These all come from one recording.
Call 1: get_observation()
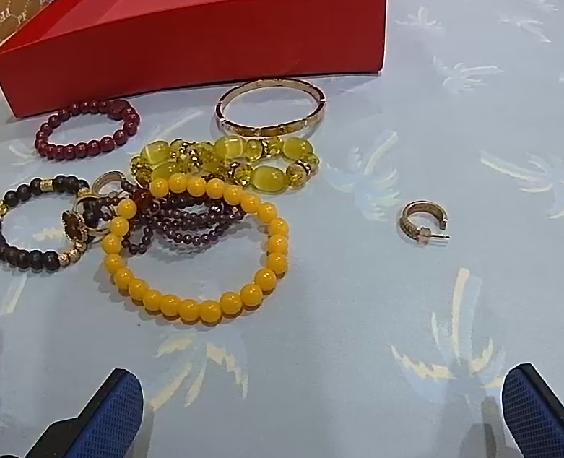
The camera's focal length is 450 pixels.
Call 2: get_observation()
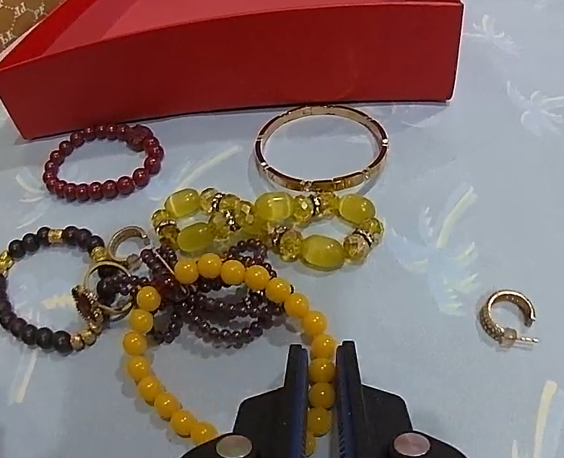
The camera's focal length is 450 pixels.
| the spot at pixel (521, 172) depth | 16 cm. |
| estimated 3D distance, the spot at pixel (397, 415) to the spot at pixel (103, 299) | 11 cm. |
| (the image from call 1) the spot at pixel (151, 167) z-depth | 20 cm. |
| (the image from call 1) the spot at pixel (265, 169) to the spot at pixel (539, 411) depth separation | 10 cm. |
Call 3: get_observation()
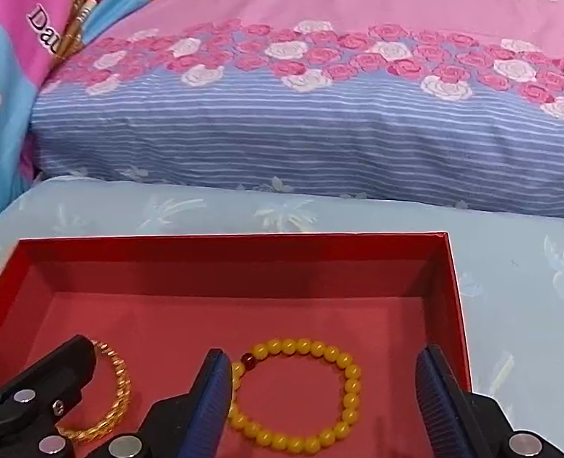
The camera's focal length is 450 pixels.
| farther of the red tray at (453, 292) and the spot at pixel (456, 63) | The spot at pixel (456, 63). |
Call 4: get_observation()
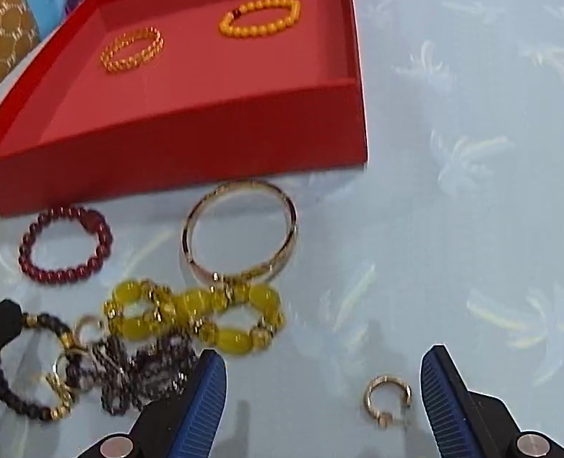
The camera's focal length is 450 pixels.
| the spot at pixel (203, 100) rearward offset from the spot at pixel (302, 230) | 8 cm. |
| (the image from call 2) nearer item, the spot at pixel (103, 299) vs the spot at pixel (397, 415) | The spot at pixel (397, 415). |
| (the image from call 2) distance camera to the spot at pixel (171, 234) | 16 cm. |
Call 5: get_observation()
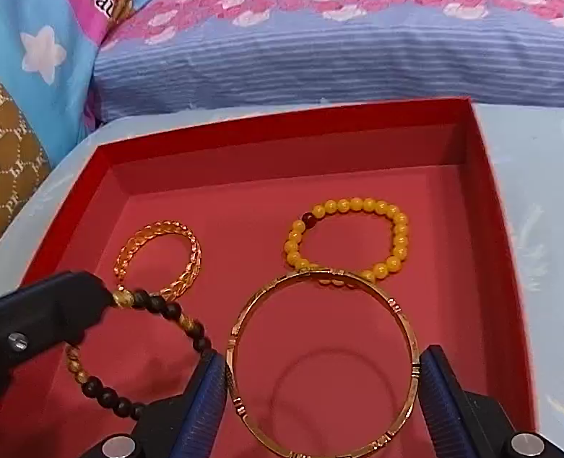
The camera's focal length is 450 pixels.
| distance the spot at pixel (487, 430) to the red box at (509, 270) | 8 cm. |
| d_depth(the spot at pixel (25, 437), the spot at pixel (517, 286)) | 6 cm. |
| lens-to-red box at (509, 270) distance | 15 cm. |
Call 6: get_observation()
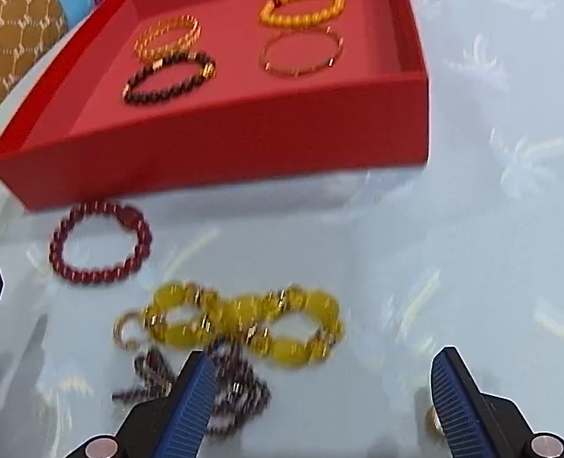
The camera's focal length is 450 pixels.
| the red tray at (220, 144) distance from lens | 20 cm. |
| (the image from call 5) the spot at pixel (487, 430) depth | 8 cm. |
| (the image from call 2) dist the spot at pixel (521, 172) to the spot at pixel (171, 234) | 14 cm. |
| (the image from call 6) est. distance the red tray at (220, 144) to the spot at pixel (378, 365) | 12 cm. |
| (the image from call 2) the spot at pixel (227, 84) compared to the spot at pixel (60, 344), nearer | The spot at pixel (60, 344). |
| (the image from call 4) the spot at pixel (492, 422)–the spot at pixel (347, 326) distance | 9 cm. |
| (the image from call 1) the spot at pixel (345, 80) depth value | 24 cm. |
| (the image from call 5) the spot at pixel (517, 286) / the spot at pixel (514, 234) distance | 8 cm. |
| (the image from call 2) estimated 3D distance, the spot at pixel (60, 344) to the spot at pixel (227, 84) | 13 cm. |
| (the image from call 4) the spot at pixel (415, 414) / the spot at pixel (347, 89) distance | 13 cm. |
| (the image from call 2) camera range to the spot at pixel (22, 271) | 17 cm. |
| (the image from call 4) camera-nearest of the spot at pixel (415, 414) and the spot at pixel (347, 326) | The spot at pixel (415, 414). |
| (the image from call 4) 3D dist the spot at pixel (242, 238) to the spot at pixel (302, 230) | 3 cm. |
